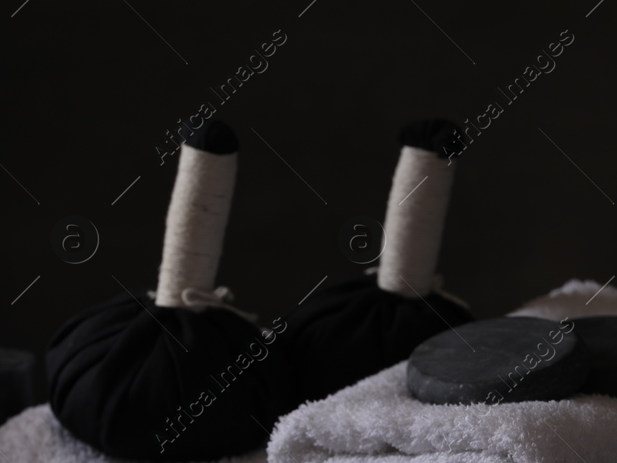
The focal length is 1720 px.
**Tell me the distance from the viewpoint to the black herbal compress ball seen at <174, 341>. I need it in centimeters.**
89.5 cm.

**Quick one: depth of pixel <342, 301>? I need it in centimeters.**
93.8 cm.

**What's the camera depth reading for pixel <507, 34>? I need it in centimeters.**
119.7 cm.

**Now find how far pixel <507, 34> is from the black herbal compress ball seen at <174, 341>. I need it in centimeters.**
43.7 cm.

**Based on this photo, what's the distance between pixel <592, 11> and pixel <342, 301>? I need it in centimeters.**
36.3 cm.

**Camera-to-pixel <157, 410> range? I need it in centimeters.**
88.7 cm.

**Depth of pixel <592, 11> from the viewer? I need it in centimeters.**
117.0 cm.

